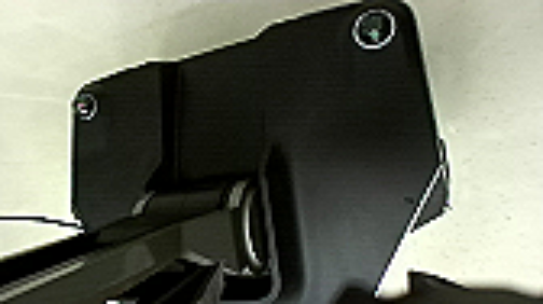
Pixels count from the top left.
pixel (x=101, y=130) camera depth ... 0.553m
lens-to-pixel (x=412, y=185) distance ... 0.373m
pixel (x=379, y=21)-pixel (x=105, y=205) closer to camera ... pixel (x=379, y=21)
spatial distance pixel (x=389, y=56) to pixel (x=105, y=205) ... 0.536m
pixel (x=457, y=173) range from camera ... 0.590m
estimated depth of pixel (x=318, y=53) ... 0.420m
